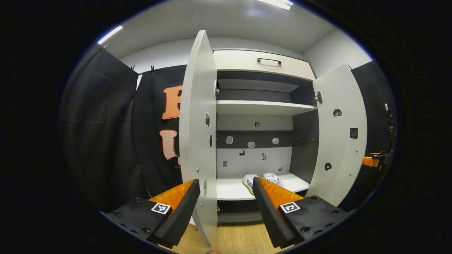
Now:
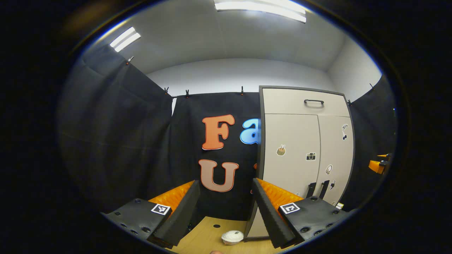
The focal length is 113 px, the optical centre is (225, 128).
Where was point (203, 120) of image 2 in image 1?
[164, 90]
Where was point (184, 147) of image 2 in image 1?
[147, 120]
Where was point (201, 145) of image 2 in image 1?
[161, 114]
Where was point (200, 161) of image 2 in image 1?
[161, 132]
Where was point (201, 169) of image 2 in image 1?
[162, 140]
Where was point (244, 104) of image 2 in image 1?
hidden
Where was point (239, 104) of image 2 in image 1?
hidden
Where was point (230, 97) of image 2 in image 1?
hidden
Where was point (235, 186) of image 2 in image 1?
hidden
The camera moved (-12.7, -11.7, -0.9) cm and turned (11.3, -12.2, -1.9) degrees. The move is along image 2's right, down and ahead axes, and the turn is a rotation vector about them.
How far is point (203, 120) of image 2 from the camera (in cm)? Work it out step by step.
Same point in image 1: (164, 90)
Lens distortion: too large to triangulate
Depth by eye ≈ 94.6 cm
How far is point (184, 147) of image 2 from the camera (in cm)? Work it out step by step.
Same point in image 1: (147, 120)
Lens distortion: too large to triangulate
Depth by eye ≈ 92.1 cm
